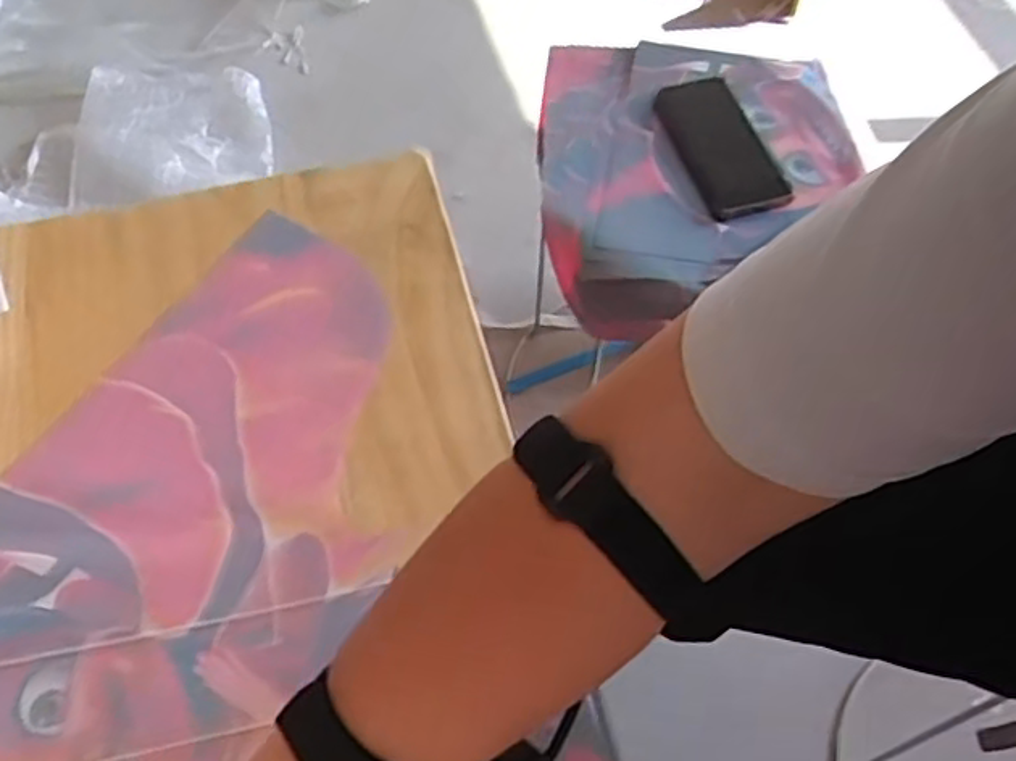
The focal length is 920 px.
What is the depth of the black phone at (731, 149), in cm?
83.4
